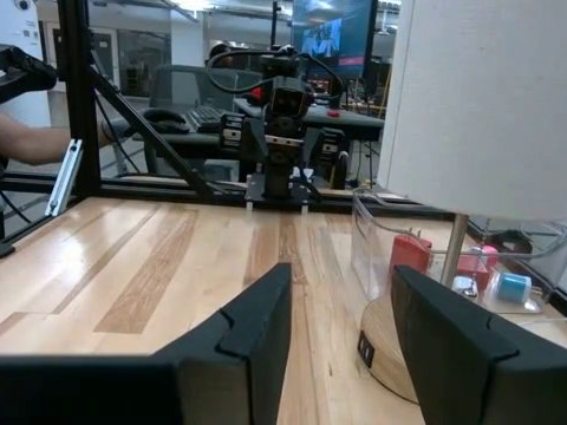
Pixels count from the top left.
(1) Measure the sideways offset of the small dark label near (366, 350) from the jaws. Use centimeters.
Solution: 4.3 centimeters to the right.
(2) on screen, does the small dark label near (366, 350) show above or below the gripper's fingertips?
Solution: Below.
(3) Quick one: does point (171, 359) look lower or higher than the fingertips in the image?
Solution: Lower.
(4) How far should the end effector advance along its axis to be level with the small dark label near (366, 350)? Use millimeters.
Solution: ~193 millimeters.
